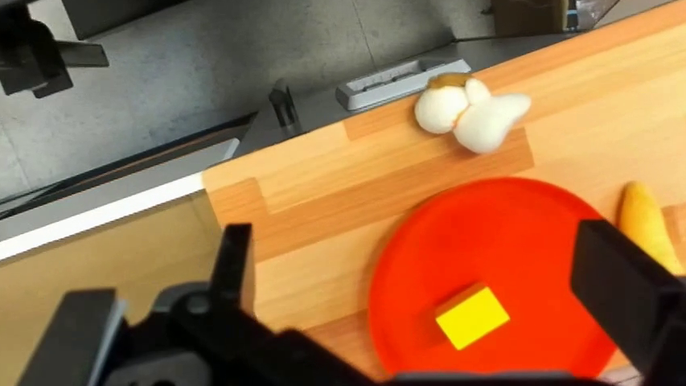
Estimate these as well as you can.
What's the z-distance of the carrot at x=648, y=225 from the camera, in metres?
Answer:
0.43 metres
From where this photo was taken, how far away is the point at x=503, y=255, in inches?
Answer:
17 inches
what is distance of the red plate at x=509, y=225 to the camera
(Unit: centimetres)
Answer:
44 centimetres
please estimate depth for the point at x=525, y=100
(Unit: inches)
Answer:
15 inches
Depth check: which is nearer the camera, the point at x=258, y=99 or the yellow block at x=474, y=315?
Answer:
The yellow block at x=474, y=315
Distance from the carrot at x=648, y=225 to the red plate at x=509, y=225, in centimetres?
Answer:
9 centimetres
